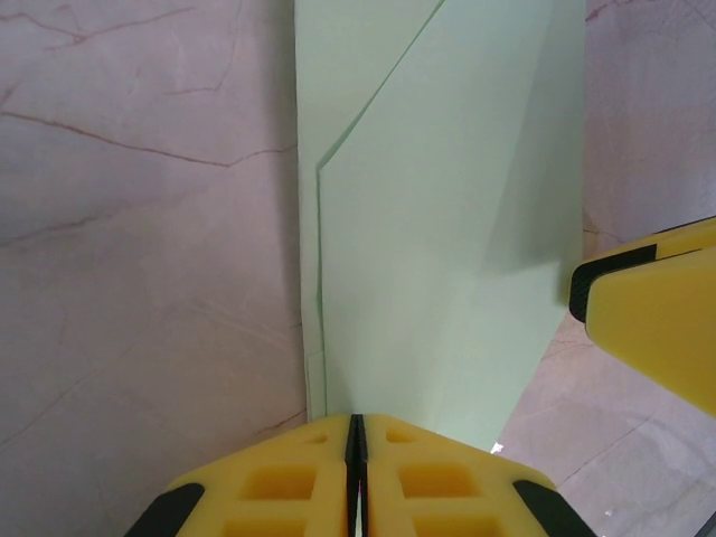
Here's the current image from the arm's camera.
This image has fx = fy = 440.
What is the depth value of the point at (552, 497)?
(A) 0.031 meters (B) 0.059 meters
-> B
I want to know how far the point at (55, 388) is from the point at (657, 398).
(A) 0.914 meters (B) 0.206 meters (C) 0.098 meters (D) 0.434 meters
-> B
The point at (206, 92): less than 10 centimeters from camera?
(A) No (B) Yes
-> B
